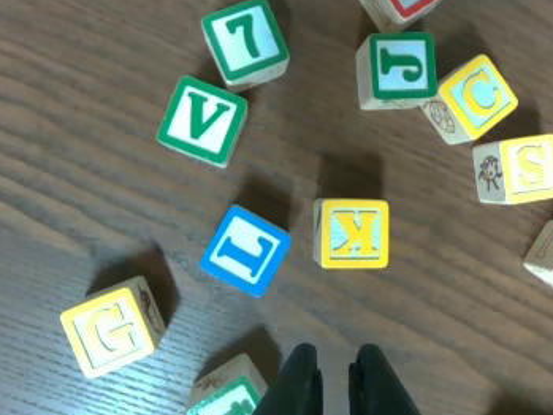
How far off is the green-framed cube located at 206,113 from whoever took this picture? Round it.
~22 cm
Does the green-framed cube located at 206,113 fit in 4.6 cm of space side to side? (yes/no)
Yes
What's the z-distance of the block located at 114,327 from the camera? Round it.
~21 cm
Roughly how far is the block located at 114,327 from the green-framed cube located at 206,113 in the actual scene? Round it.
~10 cm
